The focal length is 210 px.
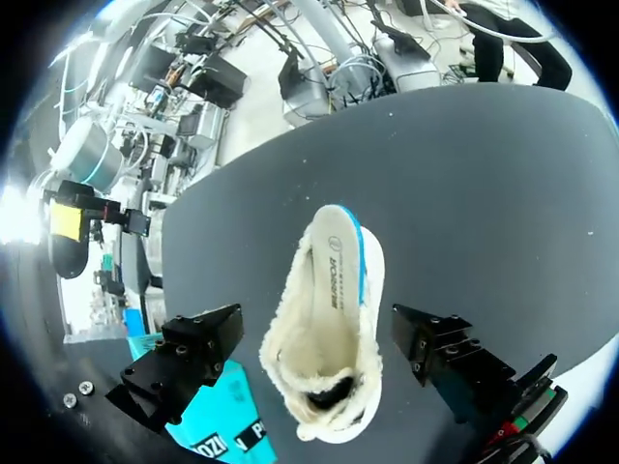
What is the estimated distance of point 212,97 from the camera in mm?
1490

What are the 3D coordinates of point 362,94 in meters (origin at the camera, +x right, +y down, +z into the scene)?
(0.234, -0.736, 0.836)

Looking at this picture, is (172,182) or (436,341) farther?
(172,182)

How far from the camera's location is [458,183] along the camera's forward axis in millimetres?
162

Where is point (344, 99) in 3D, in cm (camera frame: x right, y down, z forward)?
(13.3, -65.1, 78.9)

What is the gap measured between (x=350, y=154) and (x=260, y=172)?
144mm

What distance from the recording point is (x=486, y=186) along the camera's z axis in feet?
0.48

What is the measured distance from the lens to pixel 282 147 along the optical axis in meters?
0.28

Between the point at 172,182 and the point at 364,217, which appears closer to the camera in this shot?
the point at 364,217

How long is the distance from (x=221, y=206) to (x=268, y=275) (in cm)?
16.8

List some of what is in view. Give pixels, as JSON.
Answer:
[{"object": "sneaker", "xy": [334, 320]}]

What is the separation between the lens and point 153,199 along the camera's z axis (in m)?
0.94

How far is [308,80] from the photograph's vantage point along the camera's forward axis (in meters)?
0.80

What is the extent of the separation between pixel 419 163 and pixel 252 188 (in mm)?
235

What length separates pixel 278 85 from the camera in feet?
4.53

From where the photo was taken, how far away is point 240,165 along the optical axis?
0.32m

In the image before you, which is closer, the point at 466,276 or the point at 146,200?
the point at 466,276

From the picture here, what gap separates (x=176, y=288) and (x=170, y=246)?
122mm
